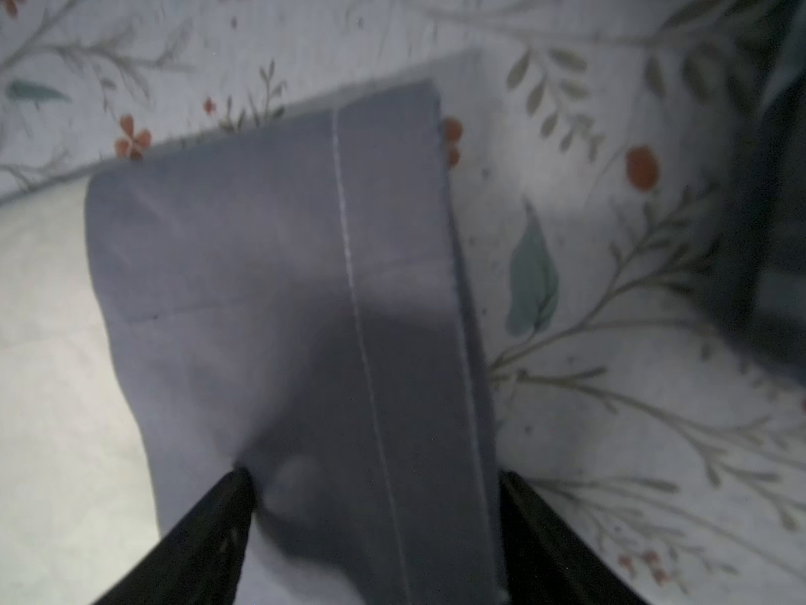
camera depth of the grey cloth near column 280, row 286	8 centimetres.
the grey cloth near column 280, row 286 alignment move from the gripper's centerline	2 centimetres left, 5 centimetres up.
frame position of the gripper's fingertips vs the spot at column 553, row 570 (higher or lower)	Higher.
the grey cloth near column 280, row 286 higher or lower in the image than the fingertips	Higher.
